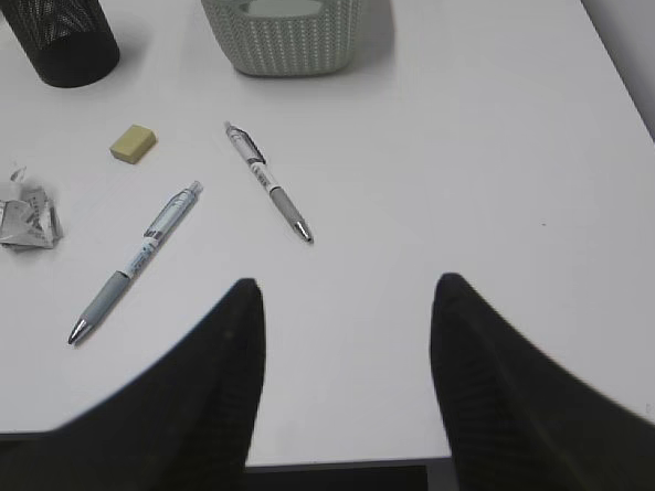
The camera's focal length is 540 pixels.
Query: Which way is the paper located at (x=27, y=220) from the gripper, left or right? Return JSON.
Result: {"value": "left"}
Query: Which way is the eraser located at (x=133, y=145) from the gripper, left or right? Return JSON.
Result: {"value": "left"}
Query: Which way is the basket located at (x=282, y=17) from the gripper, left or right? Return JSON.
Result: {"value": "left"}
Query: Should the arm shift up or down, in the image from its camera, to be aimed at the basket located at (x=282, y=17)? Return JSON.
Result: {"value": "up"}
Query: How far ahead, along the approach direction, is the basket located at (x=282, y=17) from the gripper fingers in m? Return JSON.
Result: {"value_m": 0.377}
